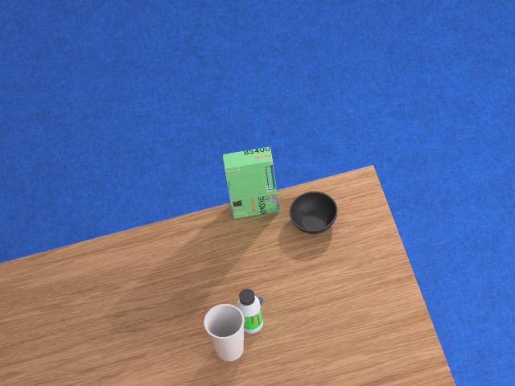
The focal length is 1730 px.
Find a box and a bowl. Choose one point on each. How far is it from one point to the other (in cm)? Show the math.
Box: pixel (251, 182), depth ~ 345.3 cm
Bowl: pixel (313, 212), depth ~ 353.2 cm
Offset in the image plane ~ 14.0 cm
Depth offset = 353.2 - 345.3 = 7.9 cm
Distance = sqrt(offset in the image plane**2 + depth offset**2) = sqrt(14.0**2 + 7.9**2) = 16.1 cm
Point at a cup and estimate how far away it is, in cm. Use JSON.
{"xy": [226, 330], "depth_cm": 336.3}
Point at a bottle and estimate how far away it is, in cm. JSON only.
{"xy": [250, 311], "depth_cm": 332.4}
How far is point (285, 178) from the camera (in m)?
4.437
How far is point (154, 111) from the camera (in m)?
4.600
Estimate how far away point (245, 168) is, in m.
3.410
